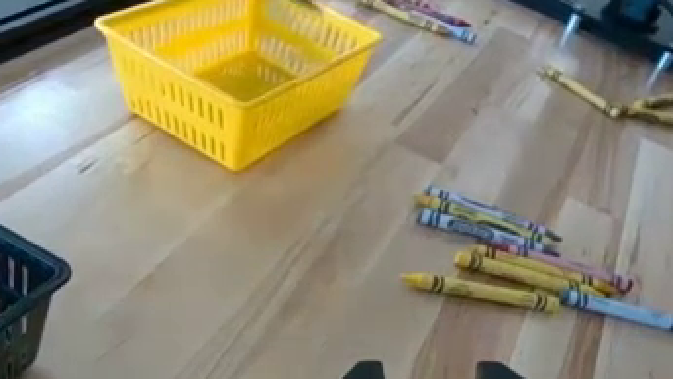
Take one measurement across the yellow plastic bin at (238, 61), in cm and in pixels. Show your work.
Physical size ≈ 13.4 cm
Edges: (129, 9), (327, 113)
Apparent size = √((327 - 129)² + (113 - 9)²) = 224 px
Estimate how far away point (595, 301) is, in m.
0.370
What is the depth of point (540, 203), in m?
0.440
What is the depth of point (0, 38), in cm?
40.3
